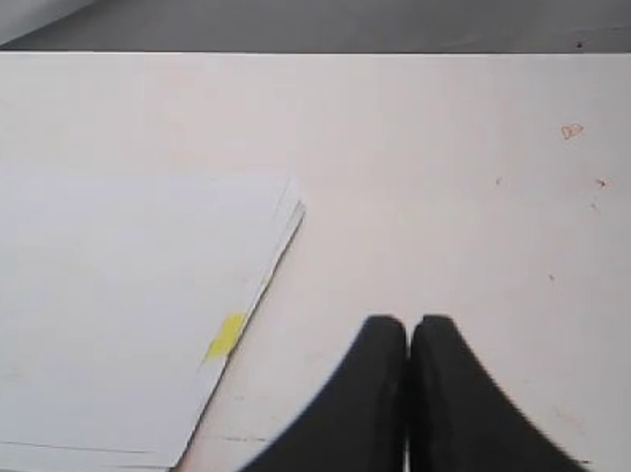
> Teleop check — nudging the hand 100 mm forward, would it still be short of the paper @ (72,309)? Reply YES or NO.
YES.
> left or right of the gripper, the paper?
Left.
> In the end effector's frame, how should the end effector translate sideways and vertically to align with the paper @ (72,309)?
Left 164 mm, then down 120 mm.
